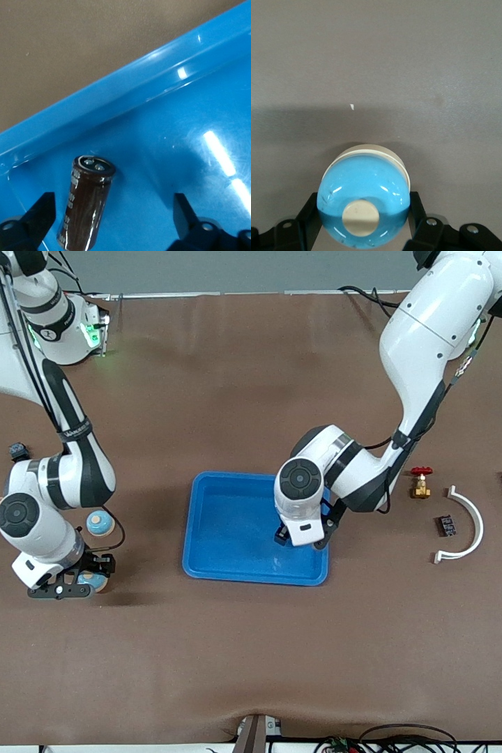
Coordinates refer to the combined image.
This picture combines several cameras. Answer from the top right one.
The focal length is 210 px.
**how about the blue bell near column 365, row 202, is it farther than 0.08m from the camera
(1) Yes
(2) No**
(1)

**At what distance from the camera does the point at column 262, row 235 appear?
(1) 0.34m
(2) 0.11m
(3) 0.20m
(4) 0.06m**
(2)

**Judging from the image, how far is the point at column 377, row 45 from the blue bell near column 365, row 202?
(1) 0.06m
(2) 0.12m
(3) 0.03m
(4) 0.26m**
(2)

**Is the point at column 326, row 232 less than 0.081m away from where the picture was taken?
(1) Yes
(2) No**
(2)

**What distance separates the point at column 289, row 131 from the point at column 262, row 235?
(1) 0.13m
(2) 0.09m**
(2)

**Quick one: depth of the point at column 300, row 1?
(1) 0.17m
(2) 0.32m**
(1)

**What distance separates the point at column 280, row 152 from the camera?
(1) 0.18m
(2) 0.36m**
(1)

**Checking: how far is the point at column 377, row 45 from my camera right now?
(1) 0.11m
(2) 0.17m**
(2)

